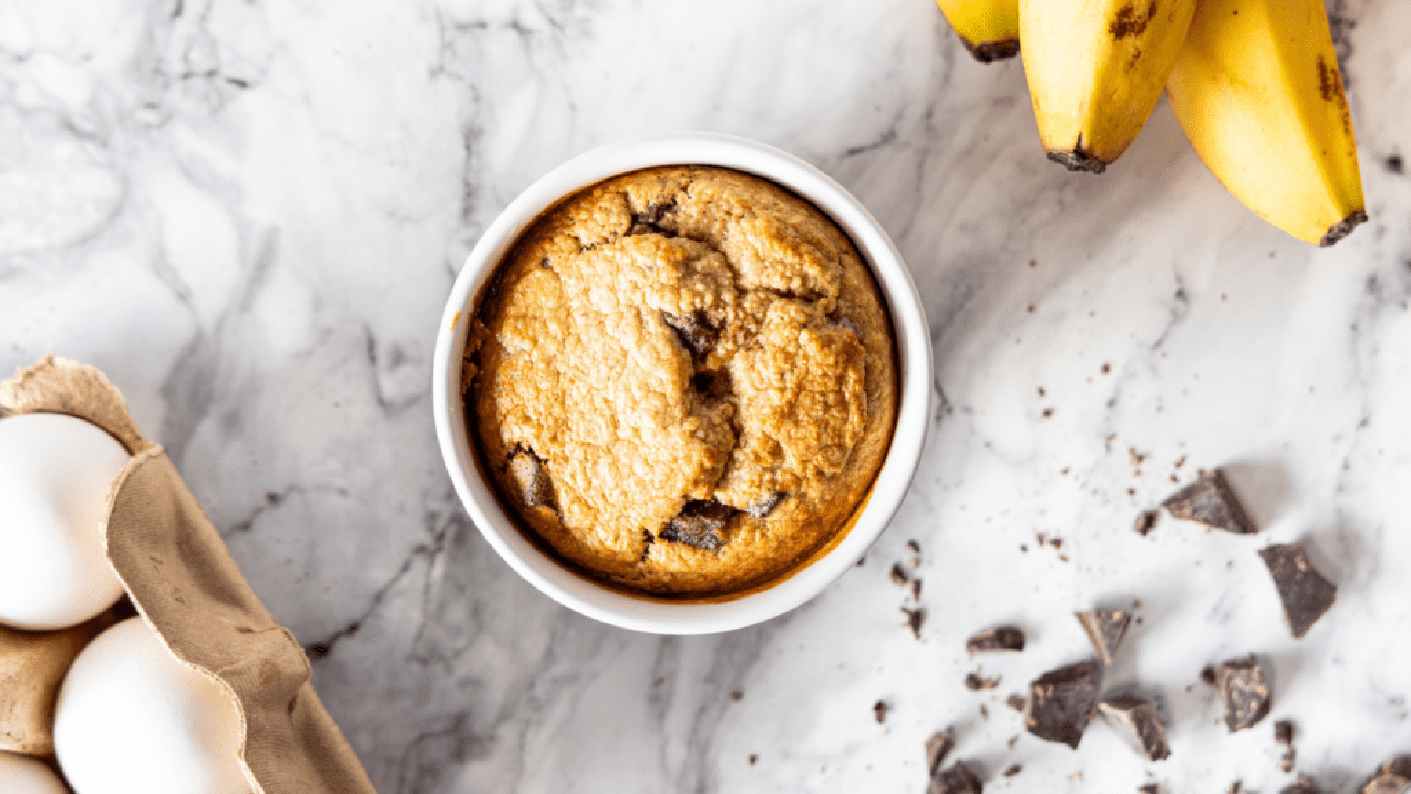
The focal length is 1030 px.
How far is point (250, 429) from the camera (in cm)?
23.4
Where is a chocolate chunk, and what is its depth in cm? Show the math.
Pixel: (1211, 505)
Opposite edges: (1177, 492), (1257, 527)
Size in pixels = sqrt((1257 - 1177)^2 + (527 - 492)^2) = 87 px
Real size ≈ 2.1 cm
Depth = focal length * real size / size in pixels = 1030 * 2.1 / 87 = 24.9 cm
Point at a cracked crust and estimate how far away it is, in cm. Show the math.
Pixel: (685, 379)
Opposite edges: (532, 226), (832, 535)
Size in pixels = sqrt((832 - 532)^2 + (535 - 226)^2) = 431 px
Real size ≈ 8.0 cm
Depth = focal length * real size / size in pixels = 1030 * 8.0 / 431 = 19.1 cm
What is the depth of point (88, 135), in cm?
23.1
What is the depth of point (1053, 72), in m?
0.18
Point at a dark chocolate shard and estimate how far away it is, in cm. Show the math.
Pixel: (1298, 585)
Opposite edges: (1282, 546), (1315, 622)
Size in pixels = sqrt((1315 - 1282)^2 + (622 - 546)^2) = 83 px
Real size ≈ 2.0 cm
Depth = focal length * real size / size in pixels = 1030 * 2.0 / 83 = 24.8 cm
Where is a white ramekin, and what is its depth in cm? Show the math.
Pixel: (885, 480)
Opposite edges: (554, 600), (813, 167)
Size in pixels = sqrt((813 - 554)^2 + (600 - 167)^2) = 505 px
Real size ≈ 9.5 cm
Depth = focal length * real size / size in pixels = 1030 * 9.5 / 505 = 19.4 cm
